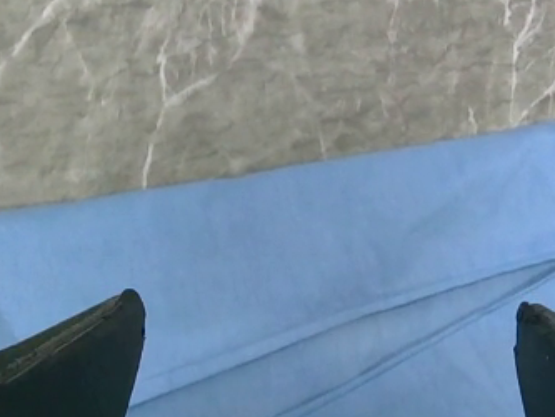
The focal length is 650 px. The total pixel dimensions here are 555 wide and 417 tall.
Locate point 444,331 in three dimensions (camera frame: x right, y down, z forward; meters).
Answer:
(0.085, 0.062, 0.323)

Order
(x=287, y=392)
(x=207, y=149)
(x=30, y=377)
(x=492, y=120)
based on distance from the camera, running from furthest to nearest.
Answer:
(x=492, y=120)
(x=207, y=149)
(x=287, y=392)
(x=30, y=377)

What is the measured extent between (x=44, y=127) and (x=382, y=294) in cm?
17.8

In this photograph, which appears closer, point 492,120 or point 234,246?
point 234,246

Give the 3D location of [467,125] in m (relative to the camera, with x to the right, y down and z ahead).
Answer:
(0.106, -0.046, 0.357)

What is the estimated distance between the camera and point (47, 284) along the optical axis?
0.978 ft

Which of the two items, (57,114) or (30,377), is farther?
(57,114)

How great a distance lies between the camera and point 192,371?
29.9cm

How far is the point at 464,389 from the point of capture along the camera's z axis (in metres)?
0.318

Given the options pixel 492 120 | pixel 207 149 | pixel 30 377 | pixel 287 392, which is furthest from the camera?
pixel 492 120

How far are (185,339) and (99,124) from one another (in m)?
0.110

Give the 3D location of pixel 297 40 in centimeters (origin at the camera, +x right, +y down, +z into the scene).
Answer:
(1.1, -8.8, 34.8)

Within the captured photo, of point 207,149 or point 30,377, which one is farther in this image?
point 207,149

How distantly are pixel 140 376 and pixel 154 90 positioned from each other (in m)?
0.136

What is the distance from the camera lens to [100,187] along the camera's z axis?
316mm

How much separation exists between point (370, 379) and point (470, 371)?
0.176 ft

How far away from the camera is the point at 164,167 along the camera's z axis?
323 mm

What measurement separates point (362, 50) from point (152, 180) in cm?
13.2

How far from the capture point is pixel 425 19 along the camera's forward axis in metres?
0.365

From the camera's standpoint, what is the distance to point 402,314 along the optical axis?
323 millimetres

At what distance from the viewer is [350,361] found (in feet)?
1.026

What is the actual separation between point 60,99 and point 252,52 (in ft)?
0.313

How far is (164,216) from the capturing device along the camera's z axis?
12.30 inches
